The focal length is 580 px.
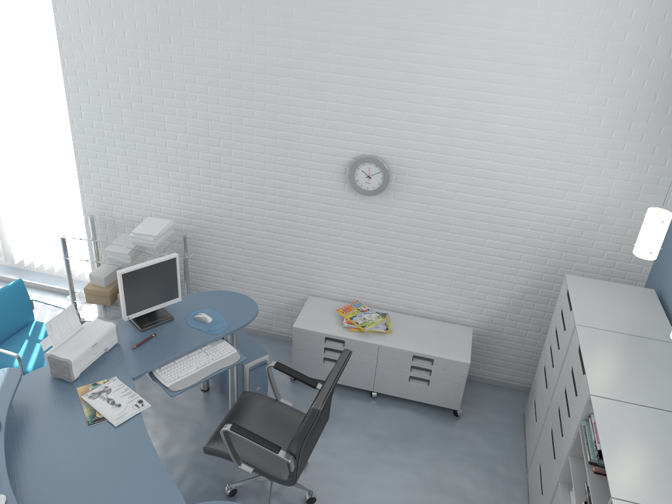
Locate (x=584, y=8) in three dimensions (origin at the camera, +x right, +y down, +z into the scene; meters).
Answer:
(1.36, -1.33, 3.19)

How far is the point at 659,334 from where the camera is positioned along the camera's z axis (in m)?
3.11

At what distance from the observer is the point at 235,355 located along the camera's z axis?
340cm

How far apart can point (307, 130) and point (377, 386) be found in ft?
6.07

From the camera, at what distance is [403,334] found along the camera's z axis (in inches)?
160

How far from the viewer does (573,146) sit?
3.52 meters

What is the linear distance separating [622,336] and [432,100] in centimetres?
174

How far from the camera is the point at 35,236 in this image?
5.03m

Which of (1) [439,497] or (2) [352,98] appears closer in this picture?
(1) [439,497]

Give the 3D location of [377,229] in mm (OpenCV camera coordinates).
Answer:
(293, -159, 4091)

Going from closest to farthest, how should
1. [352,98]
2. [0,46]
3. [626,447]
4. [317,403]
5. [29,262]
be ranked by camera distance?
[626,447], [317,403], [352,98], [0,46], [29,262]

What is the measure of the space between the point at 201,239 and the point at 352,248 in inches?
47.3

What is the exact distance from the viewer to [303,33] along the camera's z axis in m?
3.61

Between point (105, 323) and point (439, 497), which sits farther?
point (439, 497)

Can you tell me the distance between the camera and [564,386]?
10.3 feet

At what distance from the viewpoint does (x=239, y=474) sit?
3.52 m

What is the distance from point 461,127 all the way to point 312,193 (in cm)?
111

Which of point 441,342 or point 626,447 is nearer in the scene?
point 626,447

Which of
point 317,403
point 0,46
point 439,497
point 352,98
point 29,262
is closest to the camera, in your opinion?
point 317,403

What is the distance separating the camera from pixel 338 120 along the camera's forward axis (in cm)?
381

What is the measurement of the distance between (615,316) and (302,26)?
251 cm

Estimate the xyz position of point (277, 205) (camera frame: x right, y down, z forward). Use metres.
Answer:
(-0.42, -0.33, 4.20)

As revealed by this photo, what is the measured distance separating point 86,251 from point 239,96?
5.55ft
